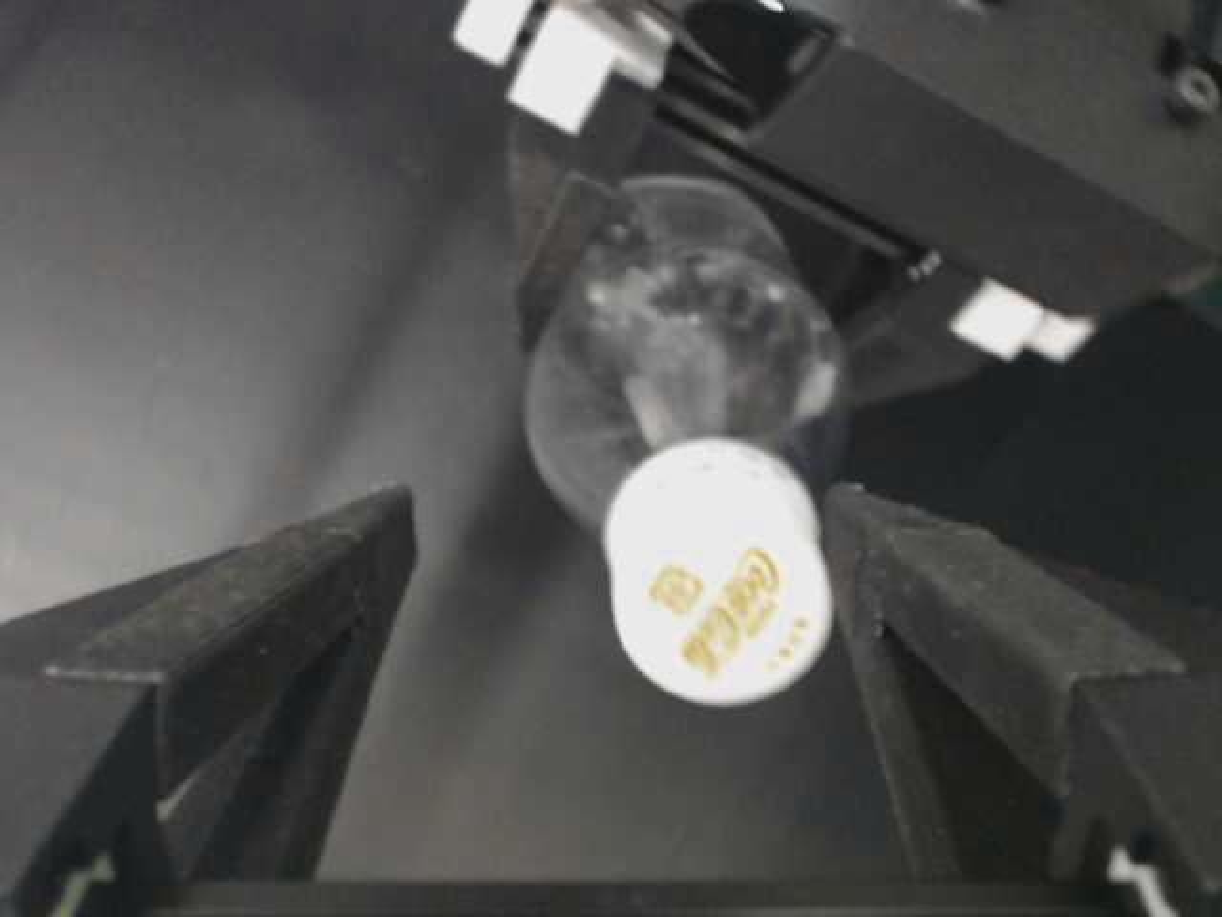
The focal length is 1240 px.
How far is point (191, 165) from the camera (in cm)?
34.3
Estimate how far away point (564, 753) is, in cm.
40.2
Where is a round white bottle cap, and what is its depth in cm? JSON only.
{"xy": [716, 570], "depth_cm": 17.2}
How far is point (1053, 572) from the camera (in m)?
0.11
